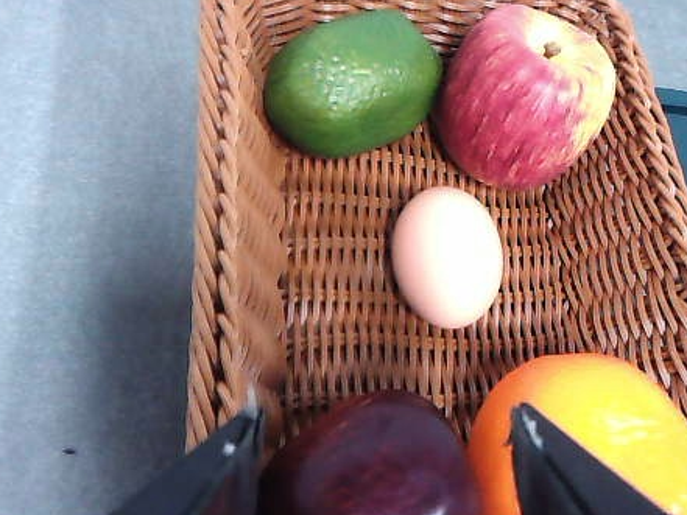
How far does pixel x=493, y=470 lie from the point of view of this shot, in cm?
about 22.9cm
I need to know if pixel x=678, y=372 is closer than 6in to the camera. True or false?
false
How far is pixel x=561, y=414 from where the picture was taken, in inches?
about 8.8in
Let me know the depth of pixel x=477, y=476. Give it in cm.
about 23.5cm
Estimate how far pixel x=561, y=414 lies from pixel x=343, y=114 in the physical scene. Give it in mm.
about 139mm
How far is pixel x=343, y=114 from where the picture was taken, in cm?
about 27.8cm
